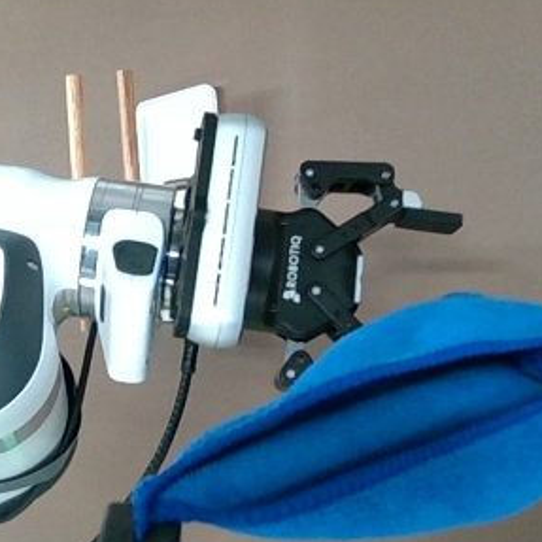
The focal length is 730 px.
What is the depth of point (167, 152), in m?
0.794
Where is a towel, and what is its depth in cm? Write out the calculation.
Pixel: (437, 412)
Edges: (385, 316), (449, 527)
Apparent span = sqrt((449 - 385)^2 + (527 - 316)^2) = 220 px
Real span ≈ 5.8 cm
Depth = focal length * real span / apparent span = 730 * 5.8 / 220 = 19.2 cm
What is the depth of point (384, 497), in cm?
17.6
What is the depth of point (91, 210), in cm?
42.3
